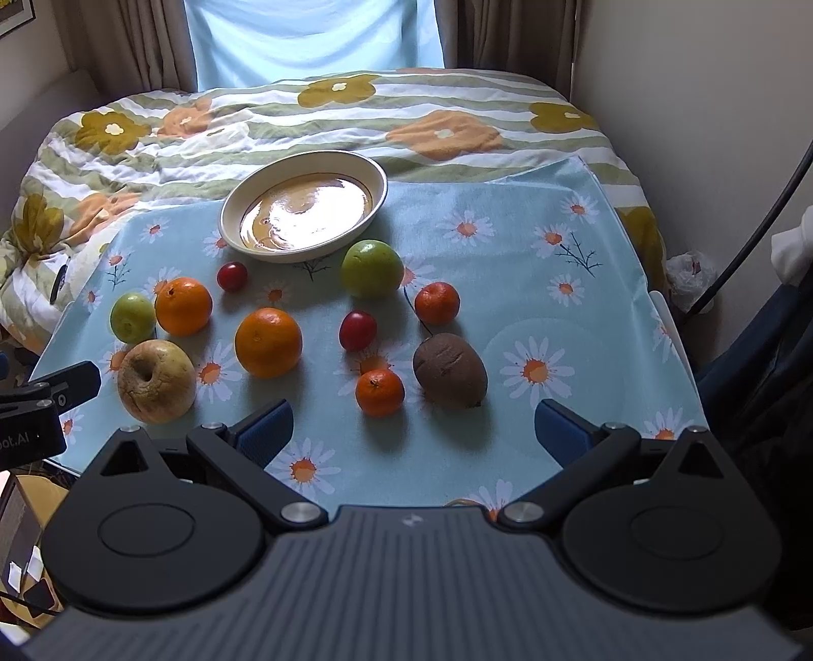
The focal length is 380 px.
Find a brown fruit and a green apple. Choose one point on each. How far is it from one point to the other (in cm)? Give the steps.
Brown fruit: at (450, 370), depth ~ 27.0 cm
Green apple: at (371, 267), depth ~ 32.3 cm
Gap across the image ~ 10.2 cm
Depth gap = 32.3 - 27.0 = 5.3 cm
Straight-line distance = sqrt(gap across the image**2 + depth gap**2) = sqrt(10.2**2 + 5.3**2) = 11.5 cm
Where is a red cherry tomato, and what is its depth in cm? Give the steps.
Pixel: (356, 331)
Opposite edges: (357, 310), (357, 351)
Size in the image = 351 - 310 = 41 px
True size ~ 3.4 cm
Depth = focal length * true size / size in the image = 380 * 3.4 / 41 = 31.5 cm
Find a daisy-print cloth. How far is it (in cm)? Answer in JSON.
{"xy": [563, 322], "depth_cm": 33.3}
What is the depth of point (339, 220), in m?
0.414
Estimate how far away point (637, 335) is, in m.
0.314
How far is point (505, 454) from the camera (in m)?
0.264
